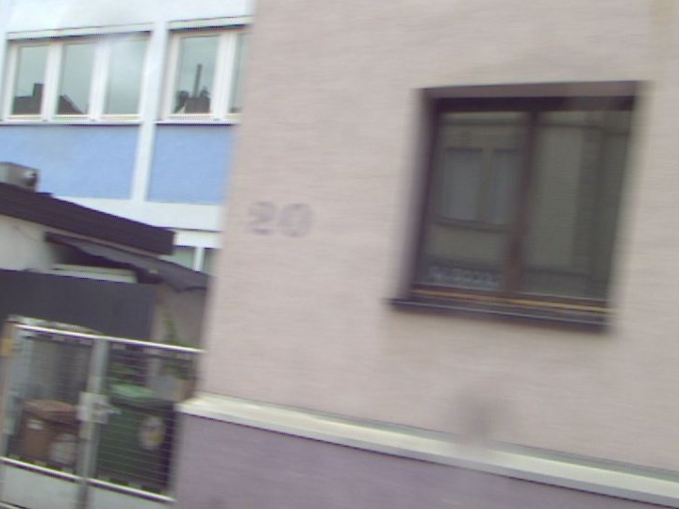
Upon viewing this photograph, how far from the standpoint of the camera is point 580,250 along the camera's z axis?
32.2ft

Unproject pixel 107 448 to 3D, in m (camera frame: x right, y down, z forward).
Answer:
(-2.11, 1.68, 8.23)

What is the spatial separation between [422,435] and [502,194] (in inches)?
200

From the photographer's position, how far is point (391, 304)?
6.00m

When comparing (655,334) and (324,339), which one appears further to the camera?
(324,339)

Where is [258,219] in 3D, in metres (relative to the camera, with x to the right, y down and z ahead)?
(-0.56, -0.23, 6.50)

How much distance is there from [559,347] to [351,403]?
1.38 metres

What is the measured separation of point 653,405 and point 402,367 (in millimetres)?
1529

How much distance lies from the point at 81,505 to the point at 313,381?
231cm

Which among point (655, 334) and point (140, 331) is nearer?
point (655, 334)

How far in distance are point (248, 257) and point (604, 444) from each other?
106 inches

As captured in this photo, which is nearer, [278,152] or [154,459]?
[278,152]

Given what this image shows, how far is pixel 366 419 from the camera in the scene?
591 cm

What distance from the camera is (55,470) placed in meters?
7.39

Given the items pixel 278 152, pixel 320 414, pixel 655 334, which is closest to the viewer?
pixel 655 334

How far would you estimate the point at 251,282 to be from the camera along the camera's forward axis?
21.3 feet

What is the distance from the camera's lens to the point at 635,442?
5130 mm

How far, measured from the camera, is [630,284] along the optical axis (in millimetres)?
5292

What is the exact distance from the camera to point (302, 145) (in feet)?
21.2

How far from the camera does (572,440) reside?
5.29 meters

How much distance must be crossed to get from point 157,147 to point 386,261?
961cm

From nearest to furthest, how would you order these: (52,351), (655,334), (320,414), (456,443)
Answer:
(655,334)
(456,443)
(320,414)
(52,351)

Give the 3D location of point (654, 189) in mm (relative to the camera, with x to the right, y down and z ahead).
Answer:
(1749, -333, 5329)
